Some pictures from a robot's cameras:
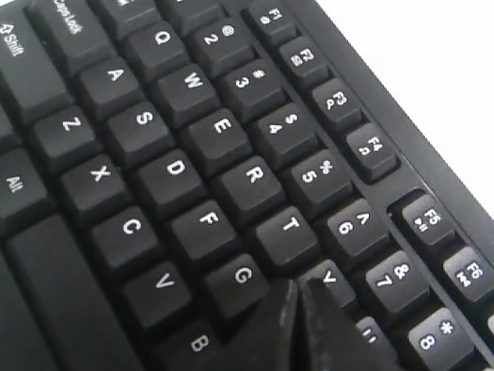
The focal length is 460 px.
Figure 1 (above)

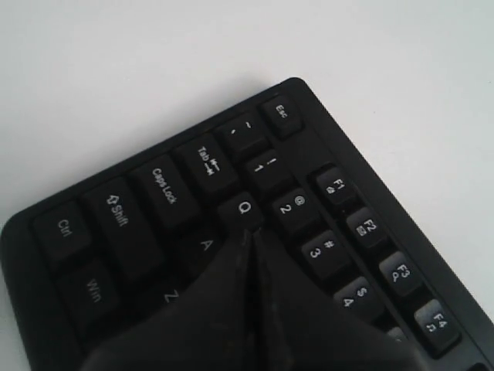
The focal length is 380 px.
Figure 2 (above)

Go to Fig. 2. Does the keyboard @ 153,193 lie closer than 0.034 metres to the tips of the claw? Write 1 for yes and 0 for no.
0
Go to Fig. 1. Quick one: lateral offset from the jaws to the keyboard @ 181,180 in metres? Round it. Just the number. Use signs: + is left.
+0.03
